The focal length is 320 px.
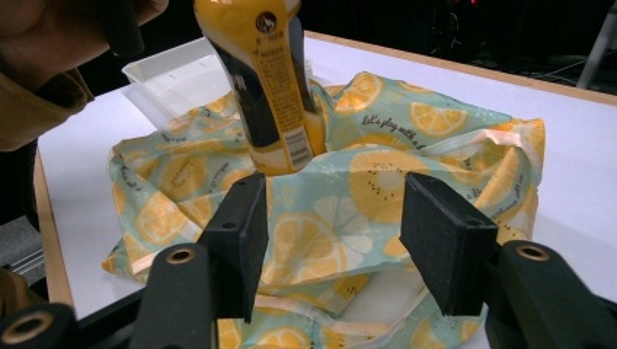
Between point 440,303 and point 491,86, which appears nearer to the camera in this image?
point 440,303

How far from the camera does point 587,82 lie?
1.376 m

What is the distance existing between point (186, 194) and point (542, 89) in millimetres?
447

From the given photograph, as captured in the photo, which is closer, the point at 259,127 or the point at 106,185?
the point at 259,127

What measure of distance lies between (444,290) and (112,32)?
0.259 m

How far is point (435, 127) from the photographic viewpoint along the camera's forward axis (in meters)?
0.200

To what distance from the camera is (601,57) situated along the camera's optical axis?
1298mm

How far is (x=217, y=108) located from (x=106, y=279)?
0.184 metres

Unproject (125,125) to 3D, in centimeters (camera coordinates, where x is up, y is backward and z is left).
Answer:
(7.4, -47.8, 27.7)

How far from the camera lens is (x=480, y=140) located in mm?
179

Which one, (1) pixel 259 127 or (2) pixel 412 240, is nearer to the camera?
(2) pixel 412 240

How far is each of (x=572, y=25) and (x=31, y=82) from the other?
2.205 metres

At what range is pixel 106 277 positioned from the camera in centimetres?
27.2

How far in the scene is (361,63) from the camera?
1.698 feet

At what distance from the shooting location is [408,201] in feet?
0.313

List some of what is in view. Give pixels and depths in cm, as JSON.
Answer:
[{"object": "bag", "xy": [363, 189], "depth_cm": 17.3}, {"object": "bottle", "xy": [269, 79], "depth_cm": 18.9}]

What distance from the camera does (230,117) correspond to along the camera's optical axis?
1.048 feet

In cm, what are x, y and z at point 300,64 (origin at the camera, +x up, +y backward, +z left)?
(6.8, -19.6, 0.5)
